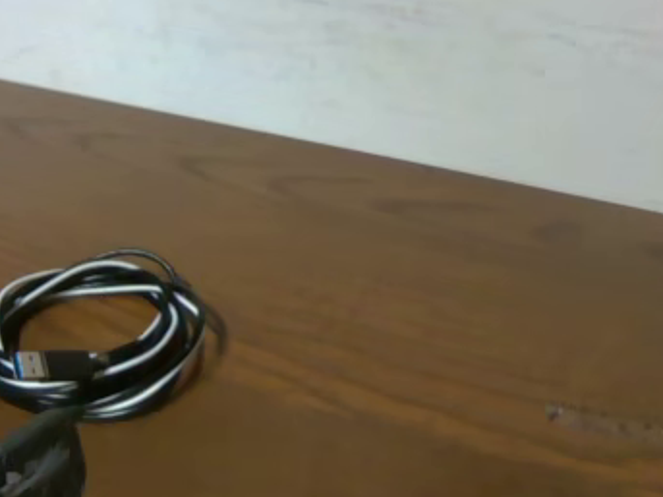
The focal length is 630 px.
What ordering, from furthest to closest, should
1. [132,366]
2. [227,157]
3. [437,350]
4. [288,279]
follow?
[227,157], [288,279], [437,350], [132,366]

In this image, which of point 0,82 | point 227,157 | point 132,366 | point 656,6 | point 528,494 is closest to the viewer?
point 528,494

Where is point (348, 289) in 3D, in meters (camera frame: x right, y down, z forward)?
(0.013, 0.028, 0.438)

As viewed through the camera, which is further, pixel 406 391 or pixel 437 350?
pixel 437 350

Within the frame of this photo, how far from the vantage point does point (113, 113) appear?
0.689 metres

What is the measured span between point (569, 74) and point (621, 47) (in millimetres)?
48

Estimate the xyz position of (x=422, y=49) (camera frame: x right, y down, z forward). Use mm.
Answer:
(84, -184, 573)

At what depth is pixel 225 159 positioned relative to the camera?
23.86 inches

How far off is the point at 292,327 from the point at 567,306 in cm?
19.4

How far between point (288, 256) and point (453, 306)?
127 millimetres

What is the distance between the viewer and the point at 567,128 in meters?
0.563

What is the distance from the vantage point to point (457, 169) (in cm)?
61.7

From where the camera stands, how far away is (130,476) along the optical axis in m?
0.300

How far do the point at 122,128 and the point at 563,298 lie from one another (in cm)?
46.2

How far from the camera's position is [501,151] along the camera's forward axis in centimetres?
59.3

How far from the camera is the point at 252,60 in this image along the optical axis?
2.086 feet

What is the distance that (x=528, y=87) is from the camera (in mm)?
558

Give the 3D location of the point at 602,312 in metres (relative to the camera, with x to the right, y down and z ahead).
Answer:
(0.191, 0.045, 0.428)

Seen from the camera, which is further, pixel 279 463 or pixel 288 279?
pixel 288 279

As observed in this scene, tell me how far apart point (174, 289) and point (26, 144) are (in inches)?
12.41

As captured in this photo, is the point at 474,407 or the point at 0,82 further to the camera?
the point at 0,82

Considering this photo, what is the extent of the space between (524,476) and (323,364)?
12.8 centimetres

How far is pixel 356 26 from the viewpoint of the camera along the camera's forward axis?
0.584 meters
